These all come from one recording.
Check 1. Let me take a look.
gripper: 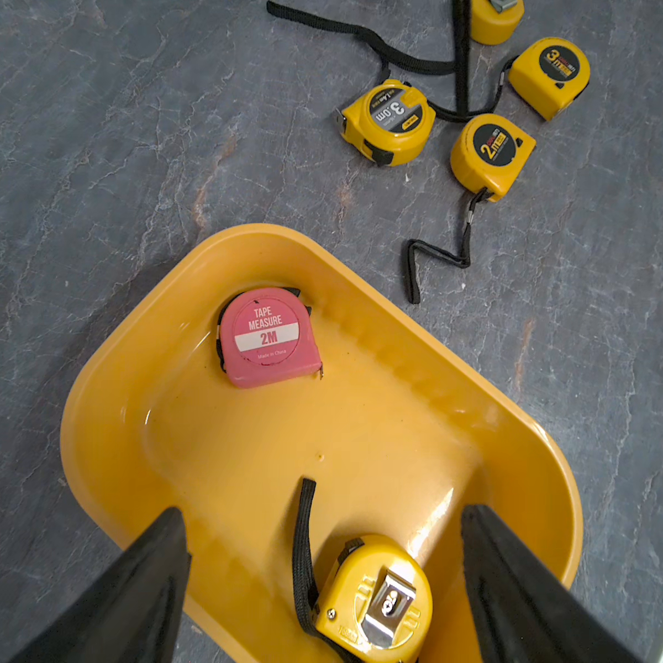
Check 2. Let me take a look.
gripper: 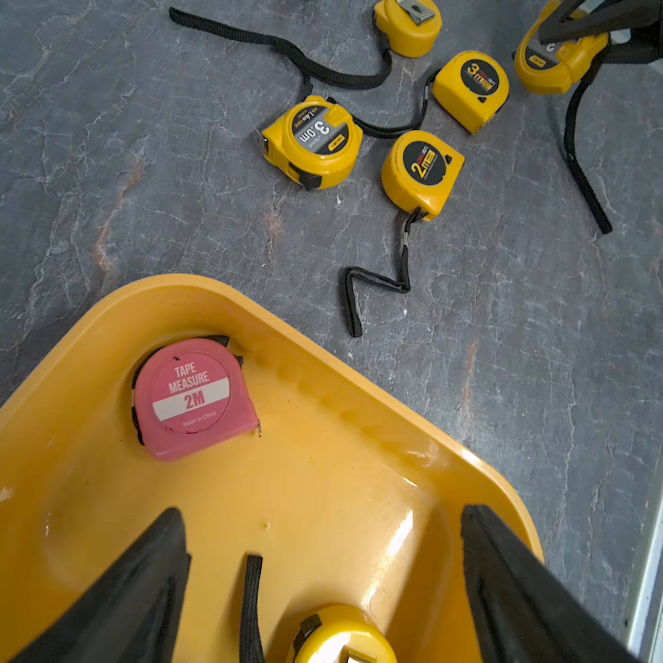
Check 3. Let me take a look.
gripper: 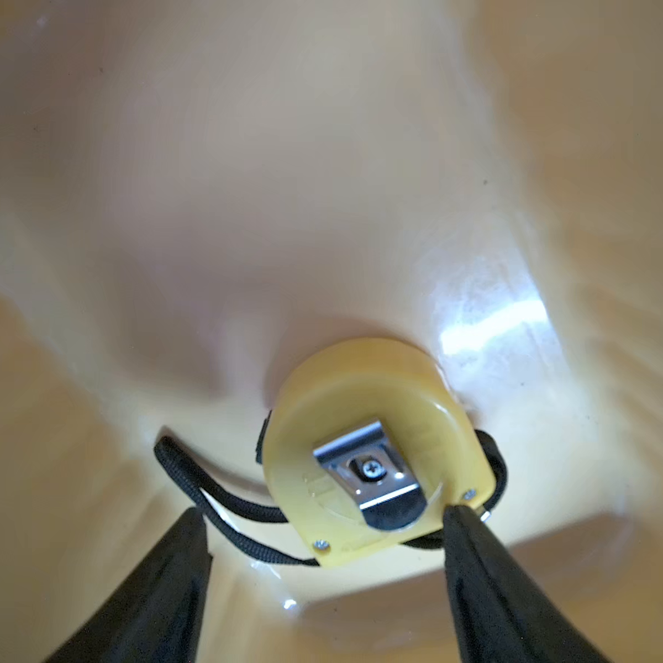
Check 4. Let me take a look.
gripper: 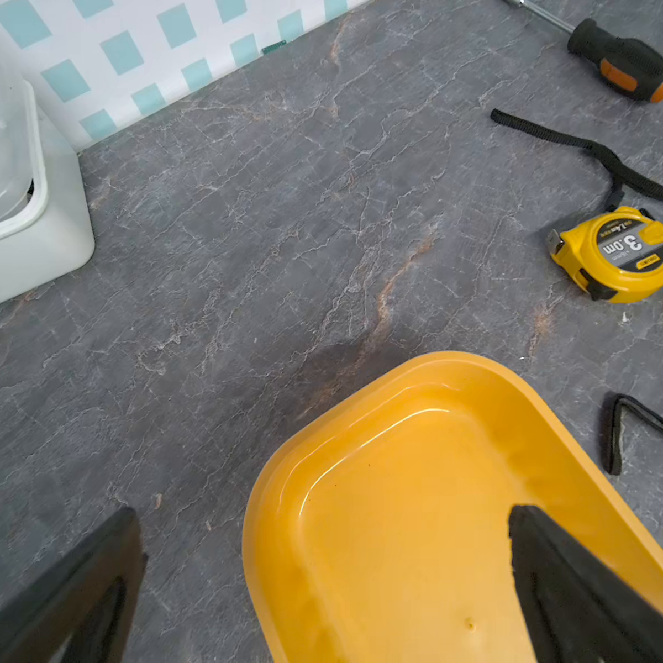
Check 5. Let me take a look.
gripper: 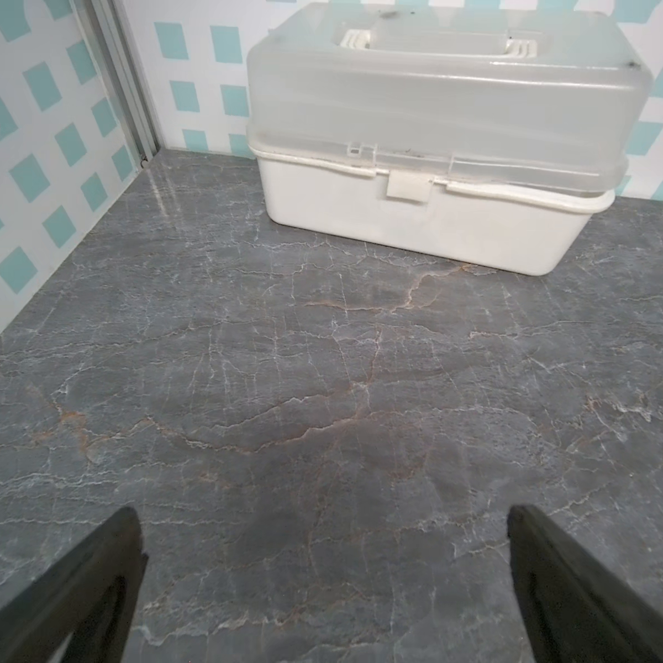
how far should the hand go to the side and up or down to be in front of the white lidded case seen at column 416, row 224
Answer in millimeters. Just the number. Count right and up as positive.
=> [+76, +20]
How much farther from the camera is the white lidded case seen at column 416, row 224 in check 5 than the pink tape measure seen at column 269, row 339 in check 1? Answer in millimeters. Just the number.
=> 57
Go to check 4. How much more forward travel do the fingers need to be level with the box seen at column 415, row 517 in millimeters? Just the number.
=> 88
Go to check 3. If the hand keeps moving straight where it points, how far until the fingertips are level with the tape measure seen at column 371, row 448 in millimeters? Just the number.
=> 6
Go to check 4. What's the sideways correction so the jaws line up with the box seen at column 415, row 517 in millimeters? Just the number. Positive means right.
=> +58
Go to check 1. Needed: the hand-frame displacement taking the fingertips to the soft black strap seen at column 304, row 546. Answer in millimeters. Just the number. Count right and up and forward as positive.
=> [-9, -115, +72]
